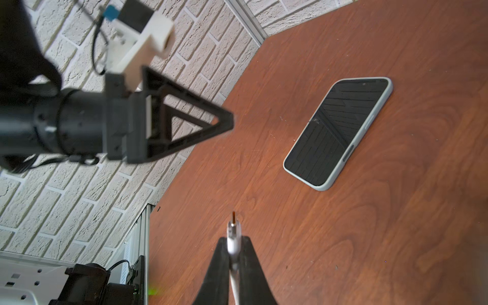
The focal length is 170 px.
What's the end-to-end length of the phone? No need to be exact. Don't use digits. Fifteen centimetres.
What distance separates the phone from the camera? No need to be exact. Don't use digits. Twenty-two centimetres.
